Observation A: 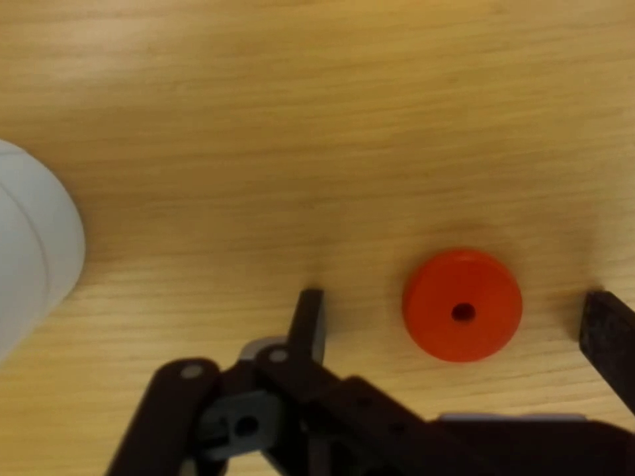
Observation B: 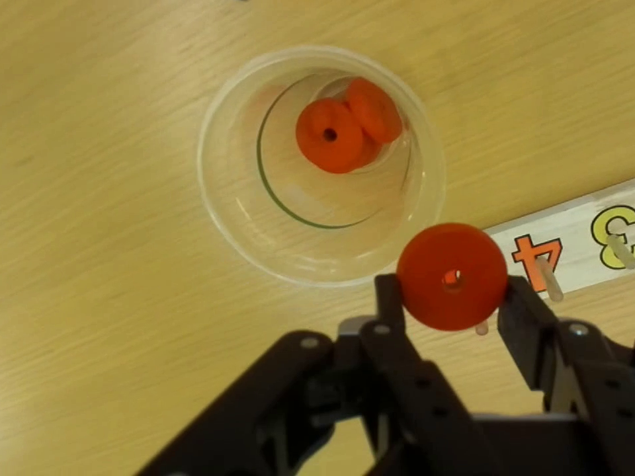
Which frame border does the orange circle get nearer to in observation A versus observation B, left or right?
right
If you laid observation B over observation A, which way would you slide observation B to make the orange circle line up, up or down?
down
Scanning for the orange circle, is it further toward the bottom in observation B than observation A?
no
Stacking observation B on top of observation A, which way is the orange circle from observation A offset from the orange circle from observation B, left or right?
right
